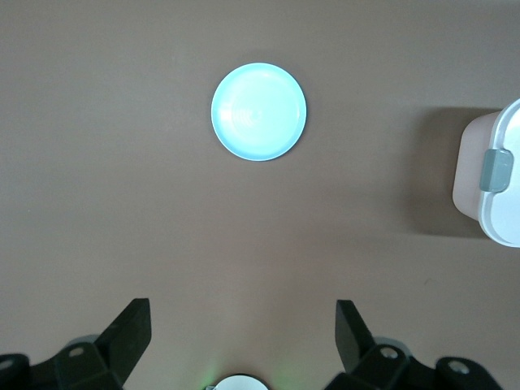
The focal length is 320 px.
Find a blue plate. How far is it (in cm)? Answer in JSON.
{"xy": [258, 112], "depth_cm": 62.4}
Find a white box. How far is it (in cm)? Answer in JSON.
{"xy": [497, 195], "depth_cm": 47.9}
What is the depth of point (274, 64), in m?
0.611
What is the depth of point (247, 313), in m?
0.705
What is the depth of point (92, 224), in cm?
68.9
